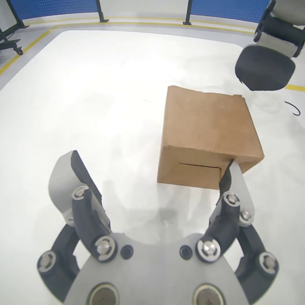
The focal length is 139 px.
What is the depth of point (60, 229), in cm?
13.7
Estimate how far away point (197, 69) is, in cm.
32.7
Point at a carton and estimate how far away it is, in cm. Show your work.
Position in the image: (210, 130)
Endpoints: (162, 133), (261, 146)
Apparent size = √((261 − 162)² + (146 − 133)²) = 100 px
Real size ≈ 8.0 cm
Depth = focal length × real size / apparent size = 139 × 8.0 / 100 = 11.1 cm
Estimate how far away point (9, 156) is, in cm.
17.6
